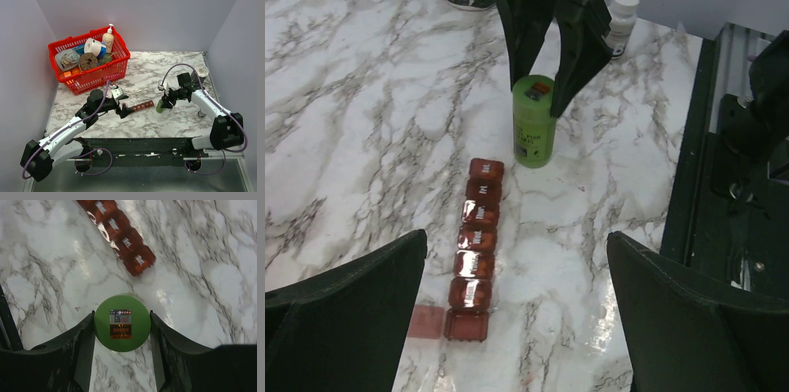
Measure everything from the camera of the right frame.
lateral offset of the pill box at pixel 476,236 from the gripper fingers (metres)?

left 0.049 m

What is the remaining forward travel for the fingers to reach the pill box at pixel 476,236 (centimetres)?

10.2 cm

